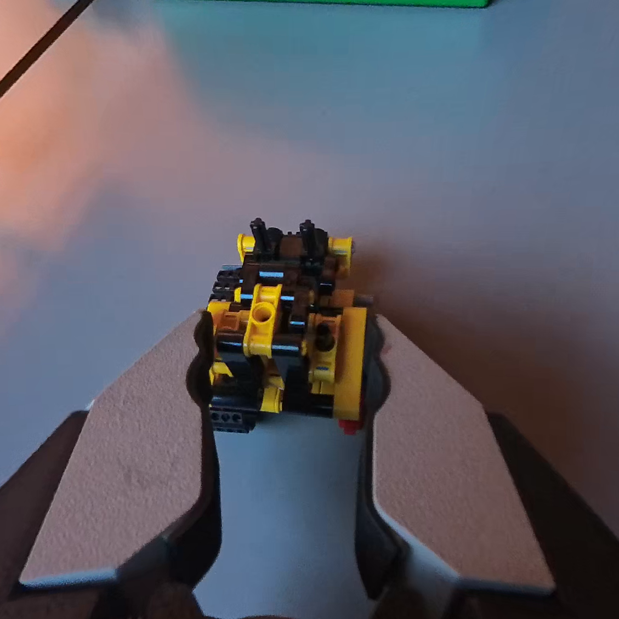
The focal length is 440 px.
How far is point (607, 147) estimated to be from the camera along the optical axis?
209mm

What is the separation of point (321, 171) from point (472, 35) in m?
0.119

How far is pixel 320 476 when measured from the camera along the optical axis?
0.515 feet

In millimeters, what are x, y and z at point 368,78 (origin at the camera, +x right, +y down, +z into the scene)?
(32, -129, 271)

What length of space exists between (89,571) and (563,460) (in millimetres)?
145

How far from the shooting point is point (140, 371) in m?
0.101

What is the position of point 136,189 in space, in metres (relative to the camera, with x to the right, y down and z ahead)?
(-0.103, -0.069, 0.265)

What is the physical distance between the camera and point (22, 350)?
0.218 m

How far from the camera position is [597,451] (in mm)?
144

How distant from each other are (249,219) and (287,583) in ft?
0.552

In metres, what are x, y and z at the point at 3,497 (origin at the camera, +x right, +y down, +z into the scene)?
(-0.051, 0.031, 0.068)

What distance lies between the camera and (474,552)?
6.3 centimetres

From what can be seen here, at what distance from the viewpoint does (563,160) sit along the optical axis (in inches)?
8.27

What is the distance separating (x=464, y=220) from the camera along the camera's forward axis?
20.4cm

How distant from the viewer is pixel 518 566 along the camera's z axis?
61mm
